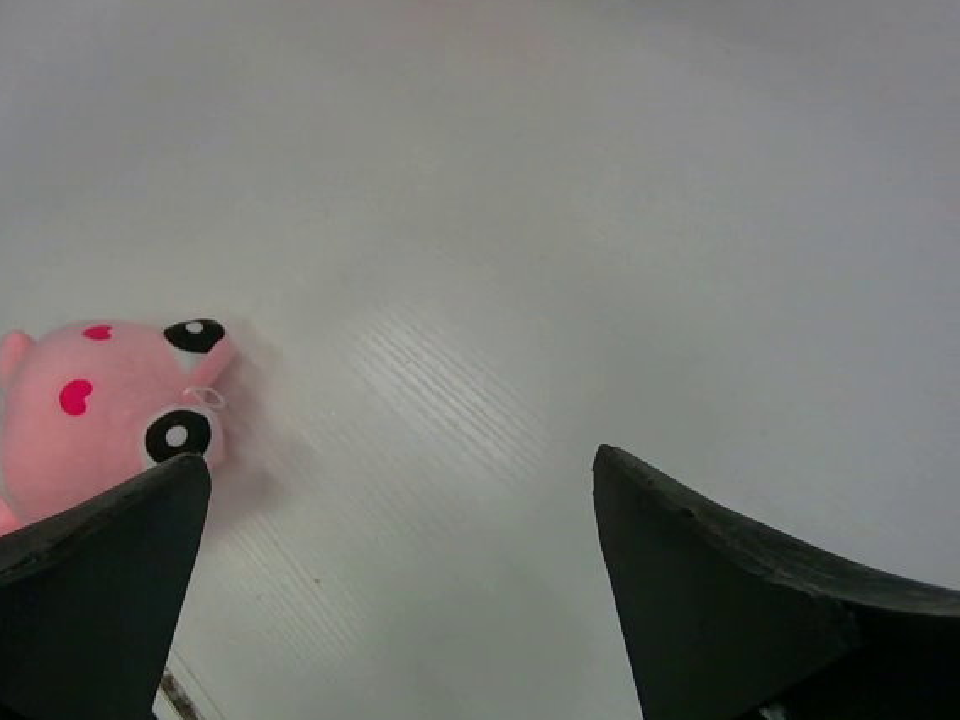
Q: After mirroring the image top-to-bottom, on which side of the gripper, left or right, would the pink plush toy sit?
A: Left
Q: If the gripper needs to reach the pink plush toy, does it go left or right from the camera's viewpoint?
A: Left
